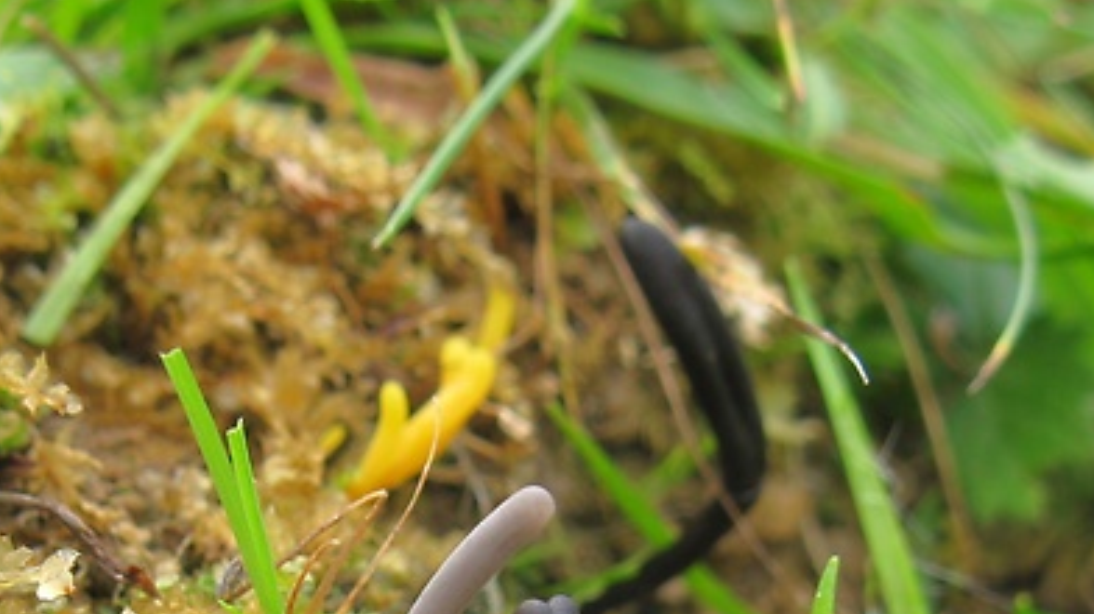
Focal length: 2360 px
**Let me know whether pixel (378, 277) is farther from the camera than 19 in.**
no

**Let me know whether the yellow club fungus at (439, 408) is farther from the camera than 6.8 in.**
yes

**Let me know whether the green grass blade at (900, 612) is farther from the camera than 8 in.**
yes

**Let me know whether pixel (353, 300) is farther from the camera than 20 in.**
no

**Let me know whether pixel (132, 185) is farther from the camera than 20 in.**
no

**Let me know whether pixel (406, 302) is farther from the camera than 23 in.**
no

